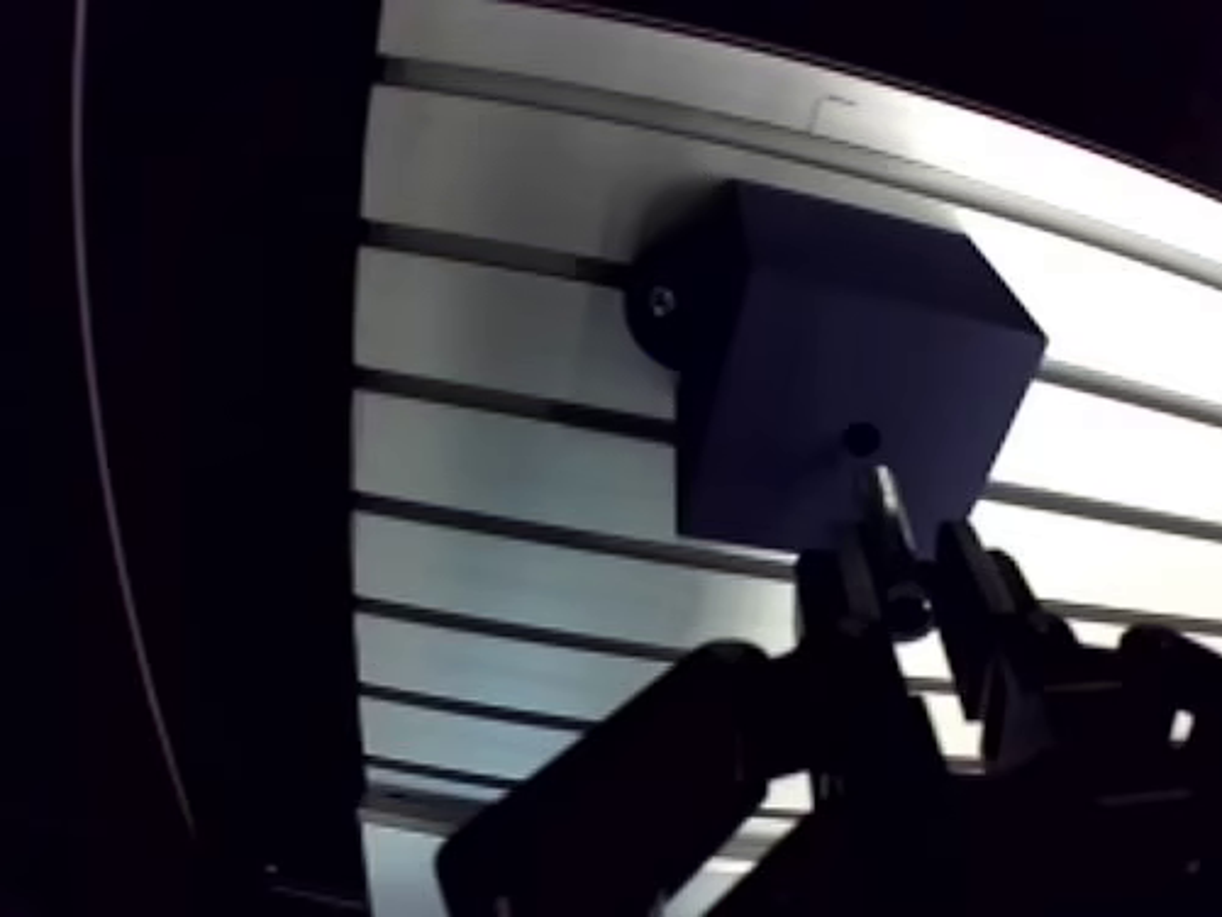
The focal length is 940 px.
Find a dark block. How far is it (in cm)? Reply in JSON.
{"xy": [806, 318], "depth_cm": 20.6}
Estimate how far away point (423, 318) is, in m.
0.273
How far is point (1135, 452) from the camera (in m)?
0.319
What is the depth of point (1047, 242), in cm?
27.2
